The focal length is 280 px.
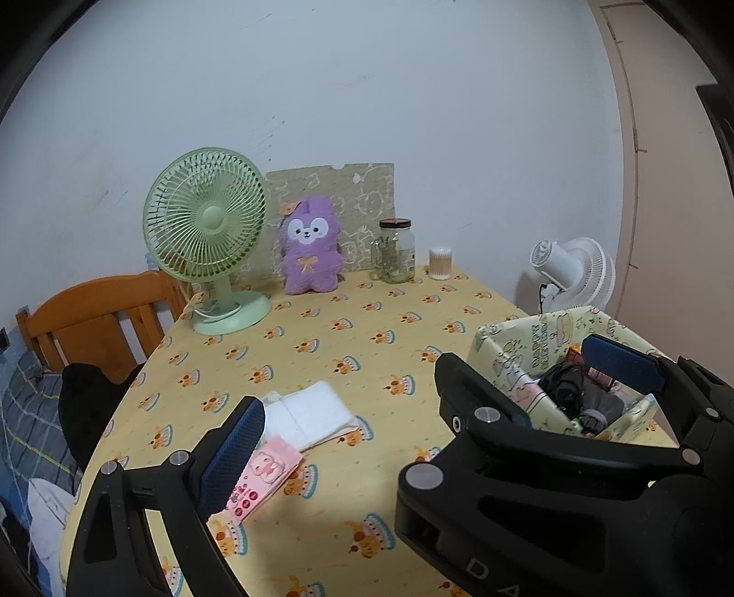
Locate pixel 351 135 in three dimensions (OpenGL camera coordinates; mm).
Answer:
(-45, 448, -575)

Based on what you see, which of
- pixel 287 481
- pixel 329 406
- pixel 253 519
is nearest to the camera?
pixel 253 519

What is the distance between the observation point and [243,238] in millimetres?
422

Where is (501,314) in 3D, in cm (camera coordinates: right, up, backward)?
(24.2, 1.3, -48.1)

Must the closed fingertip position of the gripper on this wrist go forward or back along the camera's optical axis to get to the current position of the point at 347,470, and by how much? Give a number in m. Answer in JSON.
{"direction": "forward", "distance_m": 0.100}

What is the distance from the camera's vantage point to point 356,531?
176 millimetres

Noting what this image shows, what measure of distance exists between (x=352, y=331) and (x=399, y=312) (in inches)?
4.04

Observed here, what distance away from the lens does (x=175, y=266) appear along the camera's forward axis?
35.6cm

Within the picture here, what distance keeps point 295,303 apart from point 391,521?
466 millimetres

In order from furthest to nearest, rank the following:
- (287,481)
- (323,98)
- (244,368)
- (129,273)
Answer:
(129,273)
(323,98)
(244,368)
(287,481)

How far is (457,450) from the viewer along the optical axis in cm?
6.2

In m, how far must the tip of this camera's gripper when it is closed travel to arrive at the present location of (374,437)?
0.157

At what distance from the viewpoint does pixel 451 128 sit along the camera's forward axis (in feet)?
1.983

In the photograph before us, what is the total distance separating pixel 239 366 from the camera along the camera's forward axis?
380 mm

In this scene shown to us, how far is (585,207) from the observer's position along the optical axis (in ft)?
2.564

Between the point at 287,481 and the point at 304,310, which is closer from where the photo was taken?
the point at 287,481

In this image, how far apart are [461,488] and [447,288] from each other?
0.587 metres

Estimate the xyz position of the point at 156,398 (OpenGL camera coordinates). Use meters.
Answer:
(-0.304, -0.109, -0.306)

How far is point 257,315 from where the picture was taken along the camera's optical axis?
1.683ft

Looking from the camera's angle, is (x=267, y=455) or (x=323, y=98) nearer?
(x=267, y=455)

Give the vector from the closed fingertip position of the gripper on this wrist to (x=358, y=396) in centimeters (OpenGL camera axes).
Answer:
(-1.3, -5.2, -19.0)

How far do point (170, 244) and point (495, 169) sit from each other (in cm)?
81.2

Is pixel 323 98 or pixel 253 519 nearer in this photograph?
pixel 253 519

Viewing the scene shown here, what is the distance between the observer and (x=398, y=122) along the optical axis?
0.579 metres

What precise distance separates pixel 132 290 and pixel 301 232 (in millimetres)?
511

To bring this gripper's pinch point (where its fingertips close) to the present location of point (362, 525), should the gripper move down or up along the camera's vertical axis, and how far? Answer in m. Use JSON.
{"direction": "down", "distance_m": 0.126}
